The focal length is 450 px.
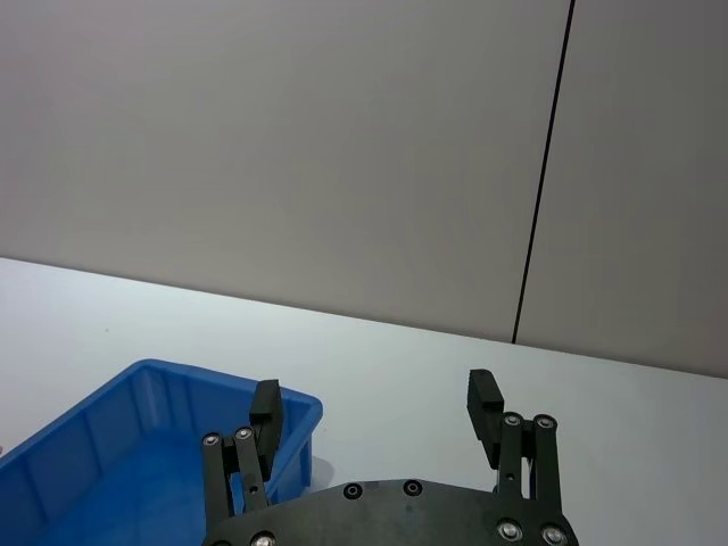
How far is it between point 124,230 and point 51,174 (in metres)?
0.145

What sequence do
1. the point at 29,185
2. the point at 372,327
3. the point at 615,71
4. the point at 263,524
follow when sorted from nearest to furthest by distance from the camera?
the point at 263,524, the point at 615,71, the point at 372,327, the point at 29,185

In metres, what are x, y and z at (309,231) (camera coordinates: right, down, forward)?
(-0.070, -0.057, 0.604)

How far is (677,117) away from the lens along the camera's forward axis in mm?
436

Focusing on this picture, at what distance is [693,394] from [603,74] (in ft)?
1.155

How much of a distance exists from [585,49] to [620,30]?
0.032 metres

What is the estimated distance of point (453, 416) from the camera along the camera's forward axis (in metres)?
0.444

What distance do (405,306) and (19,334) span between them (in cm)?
49.6

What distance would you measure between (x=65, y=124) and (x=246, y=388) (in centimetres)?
54.8

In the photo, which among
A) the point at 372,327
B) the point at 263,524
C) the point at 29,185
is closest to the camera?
the point at 263,524

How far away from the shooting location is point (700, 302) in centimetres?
49.2

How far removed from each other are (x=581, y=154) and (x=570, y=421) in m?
0.277

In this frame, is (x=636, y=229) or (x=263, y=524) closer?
(x=263, y=524)

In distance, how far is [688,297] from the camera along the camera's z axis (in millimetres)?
494

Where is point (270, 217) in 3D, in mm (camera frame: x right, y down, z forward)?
(-126, -77, 614)

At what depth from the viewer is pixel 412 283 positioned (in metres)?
0.588

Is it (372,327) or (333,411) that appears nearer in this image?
(333,411)

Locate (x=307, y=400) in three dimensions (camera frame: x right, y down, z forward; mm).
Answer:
(-42, 99, 350)

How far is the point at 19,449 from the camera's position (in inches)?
11.69

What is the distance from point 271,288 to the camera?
658 millimetres

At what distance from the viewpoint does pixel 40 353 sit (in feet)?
1.737

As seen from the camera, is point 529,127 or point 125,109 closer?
point 529,127

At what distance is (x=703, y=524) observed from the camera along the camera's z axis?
33.8cm
